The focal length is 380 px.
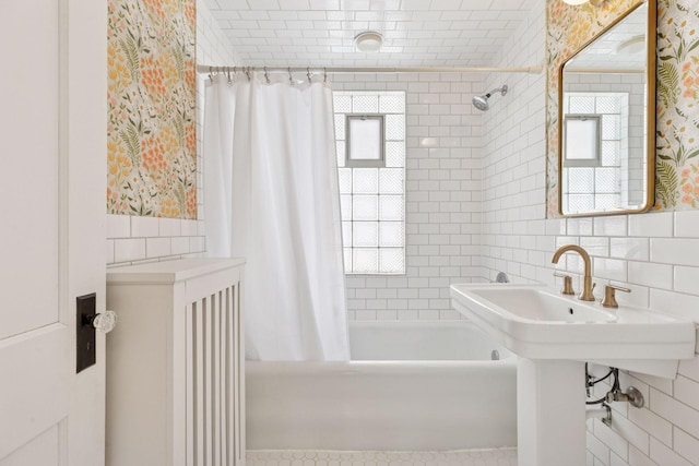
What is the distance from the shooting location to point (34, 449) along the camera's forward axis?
683mm

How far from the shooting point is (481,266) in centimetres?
302

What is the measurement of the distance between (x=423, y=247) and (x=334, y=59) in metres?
1.62

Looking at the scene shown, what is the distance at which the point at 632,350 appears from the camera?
44.7 inches

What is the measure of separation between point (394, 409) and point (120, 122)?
168 centimetres

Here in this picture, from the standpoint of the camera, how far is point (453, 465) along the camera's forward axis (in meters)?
1.73

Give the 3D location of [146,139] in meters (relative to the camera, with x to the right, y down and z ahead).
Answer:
(-0.80, -0.37, 1.49)

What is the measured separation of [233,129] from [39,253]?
1.41m

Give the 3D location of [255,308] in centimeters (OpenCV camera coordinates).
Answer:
(-48, 39, 192)

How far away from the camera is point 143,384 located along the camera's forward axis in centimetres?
95

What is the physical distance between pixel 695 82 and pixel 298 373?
1.83m

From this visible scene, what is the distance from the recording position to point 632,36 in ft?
4.45

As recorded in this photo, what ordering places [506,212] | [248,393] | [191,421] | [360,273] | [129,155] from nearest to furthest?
1. [191,421]
2. [129,155]
3. [248,393]
4. [506,212]
5. [360,273]

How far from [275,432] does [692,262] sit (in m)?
1.78

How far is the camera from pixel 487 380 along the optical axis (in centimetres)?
180

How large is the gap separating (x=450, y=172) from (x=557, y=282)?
1396mm

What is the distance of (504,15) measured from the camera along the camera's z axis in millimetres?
2271

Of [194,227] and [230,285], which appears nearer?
[230,285]

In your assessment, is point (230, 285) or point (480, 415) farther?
point (480, 415)

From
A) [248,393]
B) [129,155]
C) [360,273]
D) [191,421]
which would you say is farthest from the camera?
[360,273]

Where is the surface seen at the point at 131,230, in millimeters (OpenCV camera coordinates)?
(-784, -8, 1353)

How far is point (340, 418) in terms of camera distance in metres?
1.81
